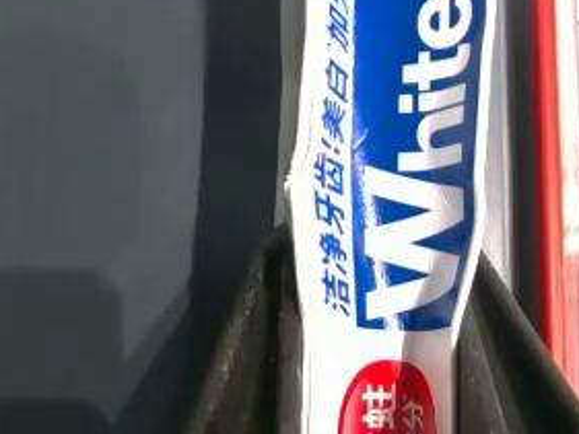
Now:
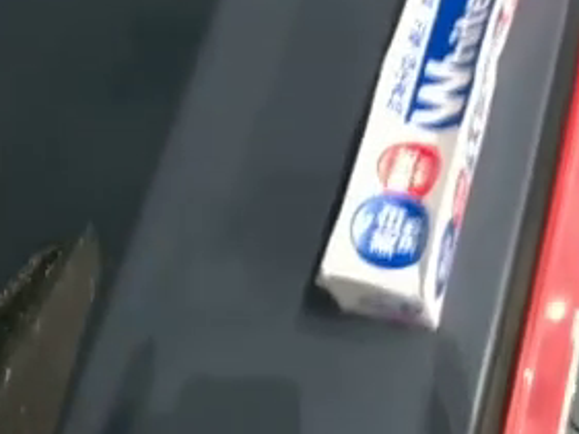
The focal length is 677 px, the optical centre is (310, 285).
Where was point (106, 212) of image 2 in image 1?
out of view
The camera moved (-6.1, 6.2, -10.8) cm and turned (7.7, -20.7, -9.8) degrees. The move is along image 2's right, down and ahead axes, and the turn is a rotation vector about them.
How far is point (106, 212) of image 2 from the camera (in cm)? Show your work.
Same point in image 1: out of view, so can't triangulate
Depth by eye ≈ 28.5 cm
